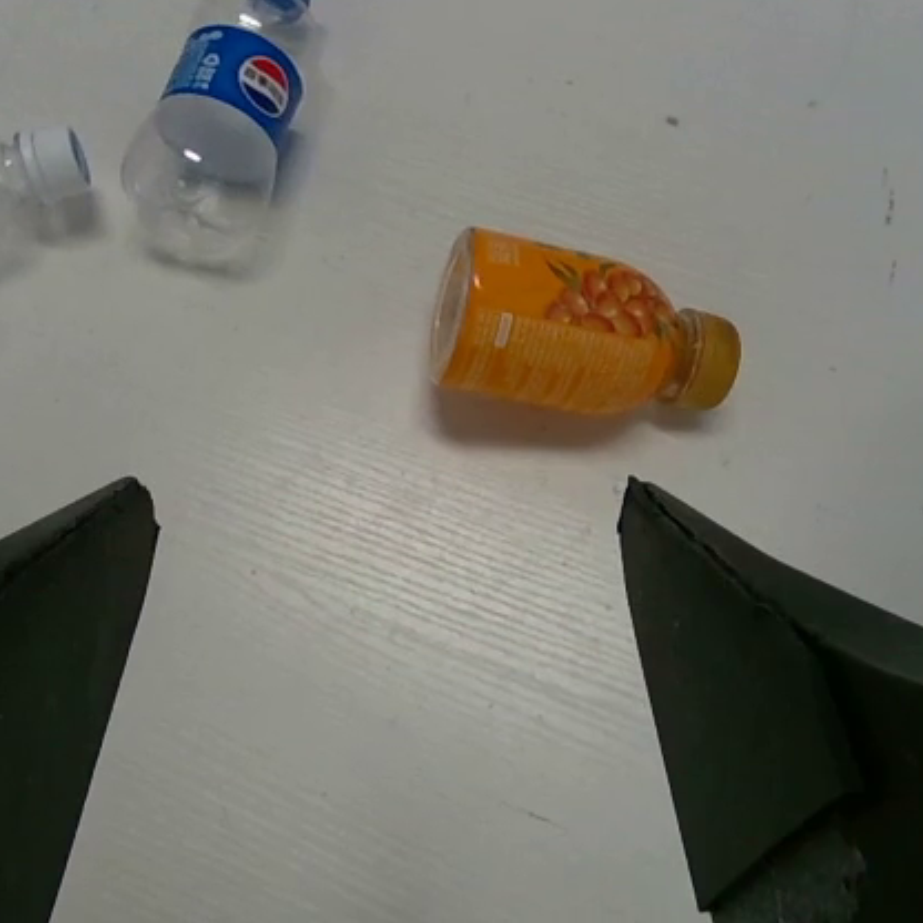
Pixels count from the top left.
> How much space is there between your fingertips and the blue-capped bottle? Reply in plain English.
roughly 0.273 m
